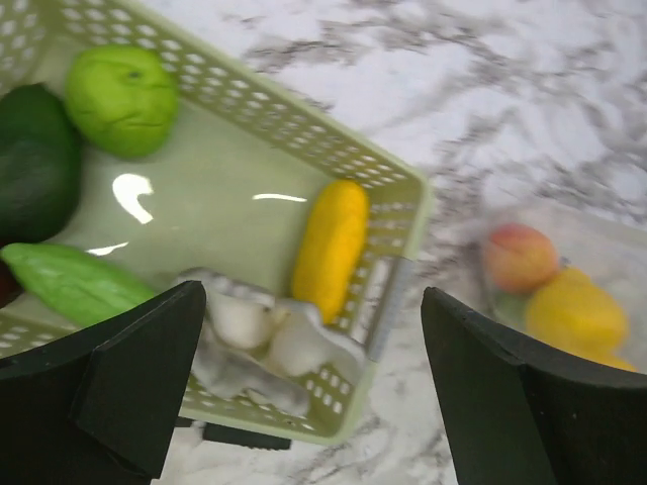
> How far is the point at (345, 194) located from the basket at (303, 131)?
about 6.0 cm
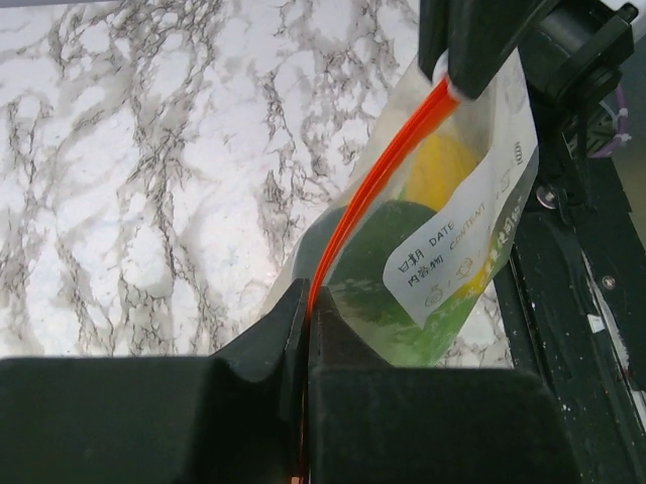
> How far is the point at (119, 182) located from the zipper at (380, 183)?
about 38.4 cm
